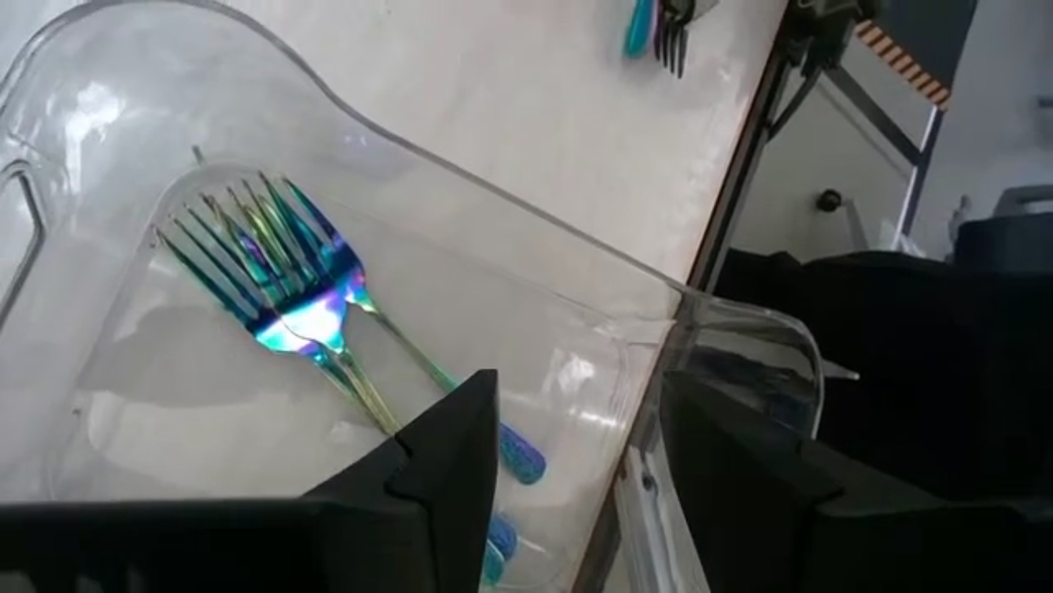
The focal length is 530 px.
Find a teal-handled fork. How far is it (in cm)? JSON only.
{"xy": [280, 294], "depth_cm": 23.6}
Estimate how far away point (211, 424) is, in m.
0.23
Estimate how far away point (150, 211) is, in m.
0.22
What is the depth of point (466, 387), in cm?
9.7
